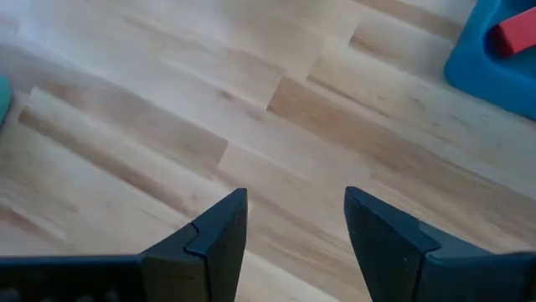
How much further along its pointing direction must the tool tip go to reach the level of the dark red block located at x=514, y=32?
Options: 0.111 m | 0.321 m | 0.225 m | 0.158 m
0.158 m
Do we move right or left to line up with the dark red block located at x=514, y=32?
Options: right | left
right
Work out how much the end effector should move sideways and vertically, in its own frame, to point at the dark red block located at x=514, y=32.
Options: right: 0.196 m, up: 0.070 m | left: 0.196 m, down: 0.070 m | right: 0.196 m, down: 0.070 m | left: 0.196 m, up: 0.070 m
right: 0.196 m, up: 0.070 m
